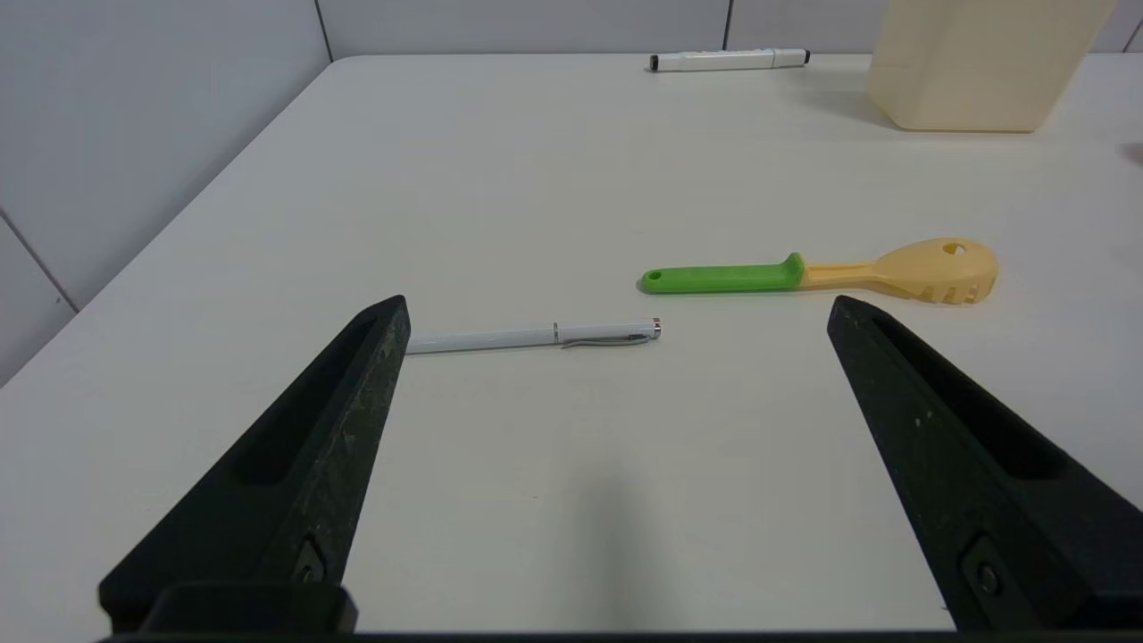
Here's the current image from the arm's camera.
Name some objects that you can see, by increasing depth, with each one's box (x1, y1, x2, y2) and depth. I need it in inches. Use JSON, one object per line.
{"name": "white marker", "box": [405, 318, 662, 355], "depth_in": 10.1}
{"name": "green and yellow spatula", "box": [641, 238, 998, 304], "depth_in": 10.7}
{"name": "beige plastic container", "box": [867, 0, 1116, 132], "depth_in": 15.3}
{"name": "white marker", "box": [649, 48, 811, 72], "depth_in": 21.4}

